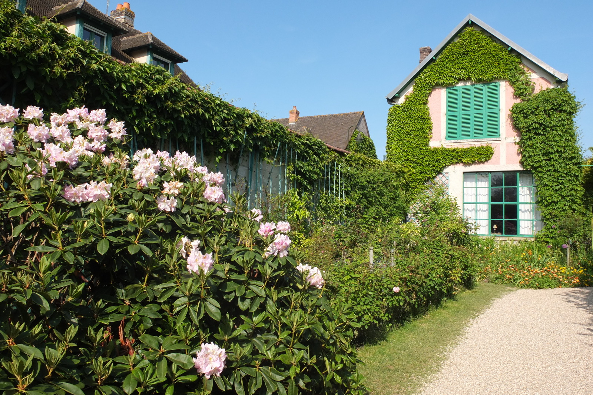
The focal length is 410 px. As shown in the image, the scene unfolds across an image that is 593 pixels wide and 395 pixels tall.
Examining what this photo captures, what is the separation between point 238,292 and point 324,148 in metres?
6.47

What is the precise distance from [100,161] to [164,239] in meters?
0.66

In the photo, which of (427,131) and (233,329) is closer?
(233,329)

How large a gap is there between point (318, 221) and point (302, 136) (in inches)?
65.6

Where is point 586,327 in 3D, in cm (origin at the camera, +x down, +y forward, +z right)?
(193, 611, 432)

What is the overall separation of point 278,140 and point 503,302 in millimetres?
5201

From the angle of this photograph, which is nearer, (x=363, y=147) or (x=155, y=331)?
(x=155, y=331)

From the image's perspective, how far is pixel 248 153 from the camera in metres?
6.20

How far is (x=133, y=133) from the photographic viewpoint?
4.42 metres

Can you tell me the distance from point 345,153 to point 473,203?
6246 mm

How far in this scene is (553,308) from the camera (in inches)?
290

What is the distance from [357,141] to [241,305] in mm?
10545

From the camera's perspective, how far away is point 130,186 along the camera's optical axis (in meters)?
2.24

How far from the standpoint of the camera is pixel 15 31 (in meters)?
3.32

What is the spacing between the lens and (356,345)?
4645 millimetres

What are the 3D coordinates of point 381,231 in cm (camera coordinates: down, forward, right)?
(62, 745, 155)

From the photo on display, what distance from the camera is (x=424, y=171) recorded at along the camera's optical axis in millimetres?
13461

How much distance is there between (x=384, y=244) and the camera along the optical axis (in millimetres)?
6652

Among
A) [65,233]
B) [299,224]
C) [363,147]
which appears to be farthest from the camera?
[363,147]

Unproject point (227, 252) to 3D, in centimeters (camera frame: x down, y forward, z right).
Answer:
(30, 220, -37)

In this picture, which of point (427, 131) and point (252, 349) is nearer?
point (252, 349)

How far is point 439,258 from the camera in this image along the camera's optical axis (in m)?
6.69

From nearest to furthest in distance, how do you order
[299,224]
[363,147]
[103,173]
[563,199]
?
[103,173]
[299,224]
[563,199]
[363,147]
